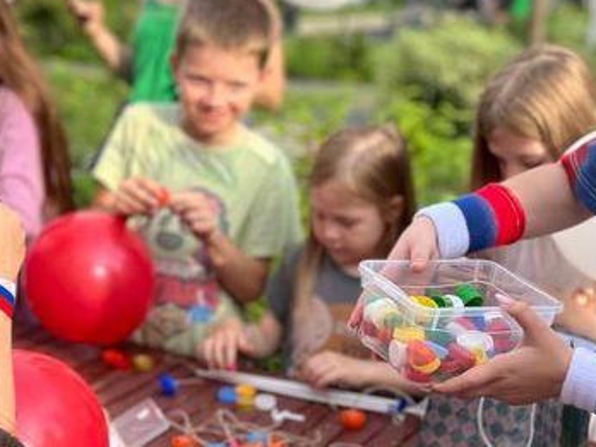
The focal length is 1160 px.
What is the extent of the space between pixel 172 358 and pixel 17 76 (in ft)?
3.63

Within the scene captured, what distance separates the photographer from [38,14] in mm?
15599

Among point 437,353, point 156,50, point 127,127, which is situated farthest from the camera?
point 156,50

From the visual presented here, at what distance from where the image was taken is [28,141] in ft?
12.4

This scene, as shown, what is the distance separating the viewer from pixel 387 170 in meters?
3.29

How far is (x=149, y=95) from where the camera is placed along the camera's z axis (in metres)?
4.73

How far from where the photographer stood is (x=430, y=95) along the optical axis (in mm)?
9545

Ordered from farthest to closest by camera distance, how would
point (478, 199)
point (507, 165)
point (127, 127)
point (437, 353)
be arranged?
point (127, 127)
point (507, 165)
point (478, 199)
point (437, 353)

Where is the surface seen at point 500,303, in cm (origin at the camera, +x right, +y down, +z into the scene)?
(35, 14, 205)

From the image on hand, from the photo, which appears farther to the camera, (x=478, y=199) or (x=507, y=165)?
(x=507, y=165)

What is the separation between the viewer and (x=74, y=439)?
7.38ft

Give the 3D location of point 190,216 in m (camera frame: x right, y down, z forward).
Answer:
(-0.31, -0.02, 3.30)

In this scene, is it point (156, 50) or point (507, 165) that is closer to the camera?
point (507, 165)

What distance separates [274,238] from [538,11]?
549cm

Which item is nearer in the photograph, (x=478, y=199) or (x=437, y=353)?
(x=437, y=353)

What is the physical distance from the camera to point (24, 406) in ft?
7.32

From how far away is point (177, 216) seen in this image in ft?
11.6

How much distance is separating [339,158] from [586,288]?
0.75 metres

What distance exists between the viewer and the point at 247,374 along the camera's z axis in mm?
3315

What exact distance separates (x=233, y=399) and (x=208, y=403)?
0.24ft

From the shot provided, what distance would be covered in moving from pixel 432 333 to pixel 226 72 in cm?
176

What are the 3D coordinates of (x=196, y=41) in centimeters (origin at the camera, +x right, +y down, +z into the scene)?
(-32, -56, 360)

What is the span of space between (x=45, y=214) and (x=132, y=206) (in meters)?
0.79
